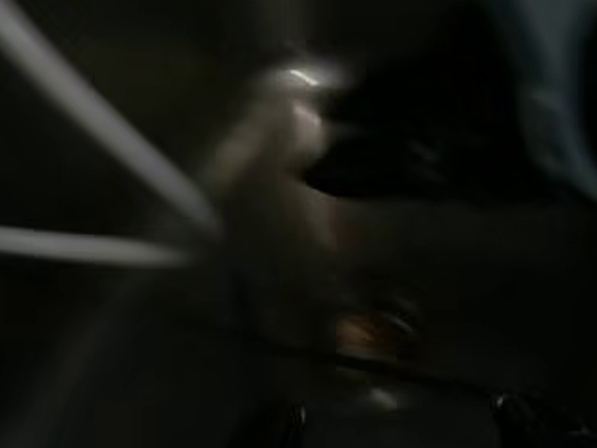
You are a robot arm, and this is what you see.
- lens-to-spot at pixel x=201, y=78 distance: 54.6 centimetres
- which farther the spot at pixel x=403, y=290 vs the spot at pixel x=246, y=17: the spot at pixel x=246, y=17
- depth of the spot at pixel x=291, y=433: 9.8 centimetres
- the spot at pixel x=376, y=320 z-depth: 45.9 centimetres
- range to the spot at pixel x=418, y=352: 43.9 centimetres
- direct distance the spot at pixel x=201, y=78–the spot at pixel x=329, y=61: 10.3 centimetres
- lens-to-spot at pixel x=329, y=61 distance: 59.1 centimetres
